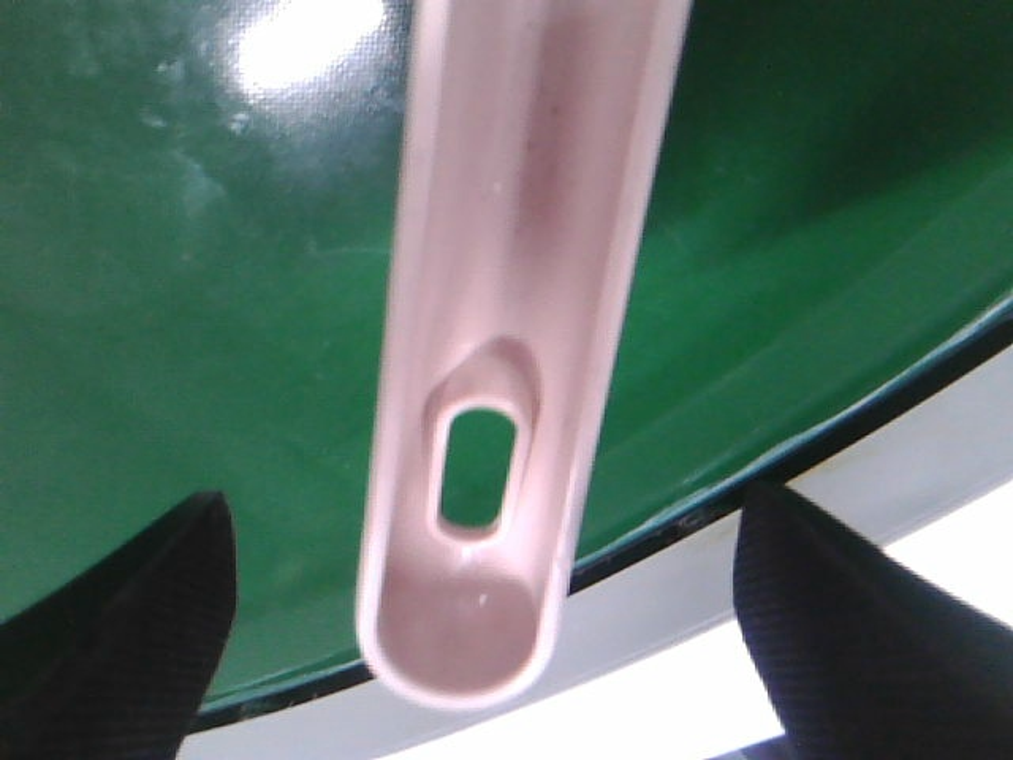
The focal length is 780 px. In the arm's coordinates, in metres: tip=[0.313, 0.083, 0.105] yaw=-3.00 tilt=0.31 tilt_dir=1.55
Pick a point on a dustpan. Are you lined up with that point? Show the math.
Dustpan: pixel (507, 238)
Where the gripper would land: (489, 514)
Gap right in the picture: about 0.001 m
Gap up in the picture: about 0.027 m
Picture right, in the arm's axes = (cos(yaw), sin(yaw)) = (cos(-3.00), sin(-3.00)) = (-0.990, -0.141)
Picture up, in the arm's axes = (-sin(yaw), cos(yaw)) = (0.141, -0.990)
Move = gap right * picture right + gap up * picture up = 0.001 * (-0.990, -0.141) + 0.027 * (0.141, -0.990) = (0.003, -0.027) m
Target = tip + move = (0.313, 0.083) + (0.003, -0.027) = (0.316, 0.056) m
Distance to move = sqrt(0.003^2 + (-0.027)^2) = 0.027 m
Lined up (within 0.02 m)? 0.027 >= 0.02, so no
